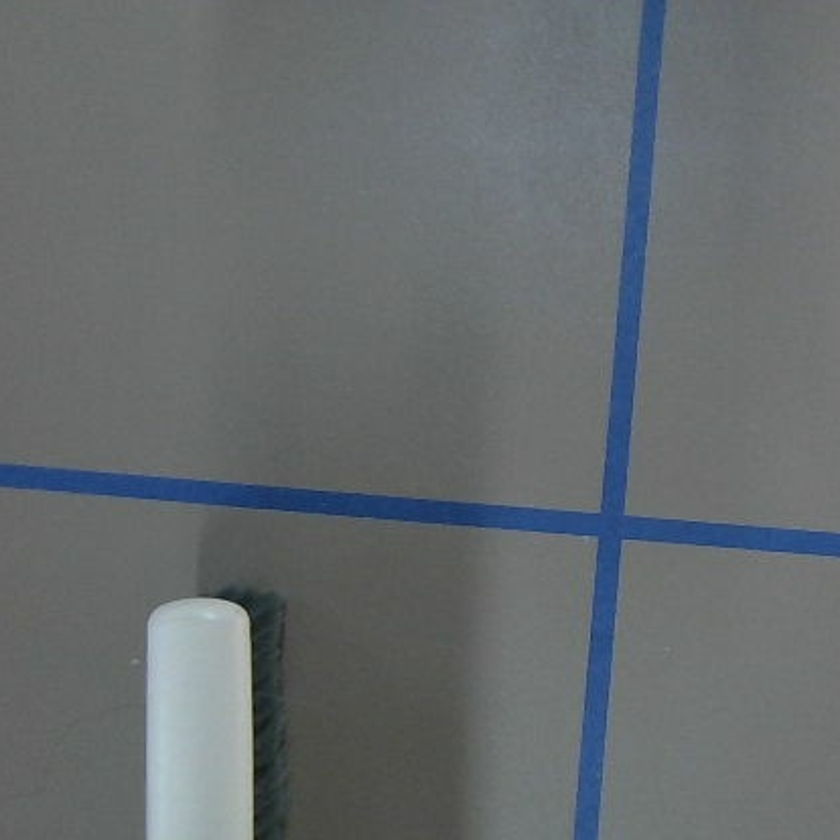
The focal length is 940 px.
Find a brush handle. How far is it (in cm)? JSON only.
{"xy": [197, 636], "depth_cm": 34.0}
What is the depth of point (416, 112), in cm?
40.4
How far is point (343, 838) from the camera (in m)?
0.390
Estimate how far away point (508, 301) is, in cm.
39.9
